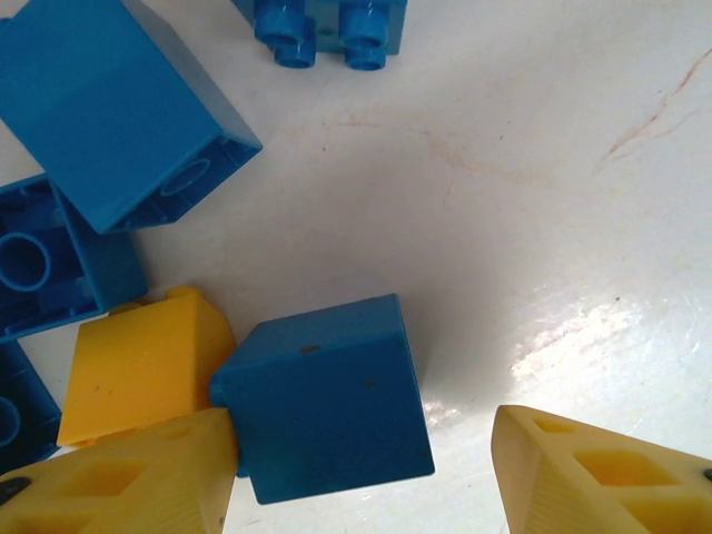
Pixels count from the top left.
Question: Work out how far the yellow brick seen at 139,361 is from the camera's viewpoint. Report lengths in inches. Leave out the unit.
Answer: 3.9

Question: How much distance separates the camera from the blue brick seen at 324,413, in inches? Leave out the unit.
Answer: 3.4

Question: How far from the camera would you say the spot at pixel 124,292 is, in inches? Leave out the unit.
Answer: 4.0

Question: What is the Euclidean distance between the spot at pixel 124,292 and the blue brick seen at 324,413, in inches? Leave out the unit.
Answer: 2.2

Question: Would the spot at pixel 566,504 be farther from the viewpoint than the spot at pixel 528,155?
Answer: no

Question: is the camera less than 3 inches away from the spot at pixel 673,316
Answer: no

